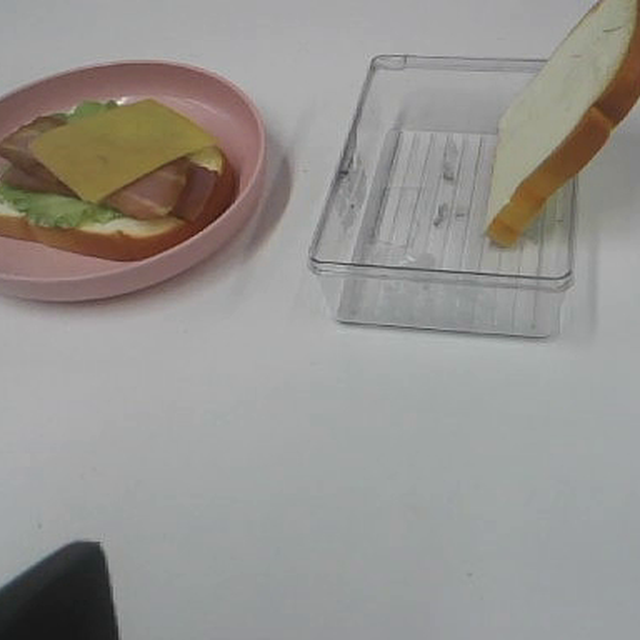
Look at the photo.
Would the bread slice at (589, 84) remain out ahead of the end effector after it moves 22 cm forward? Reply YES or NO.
YES
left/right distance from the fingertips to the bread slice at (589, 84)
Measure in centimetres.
9.2 right
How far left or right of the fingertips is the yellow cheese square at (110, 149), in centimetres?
17.2 left
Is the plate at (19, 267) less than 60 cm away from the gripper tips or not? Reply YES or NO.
YES
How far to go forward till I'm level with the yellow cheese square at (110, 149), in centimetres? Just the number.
41.1
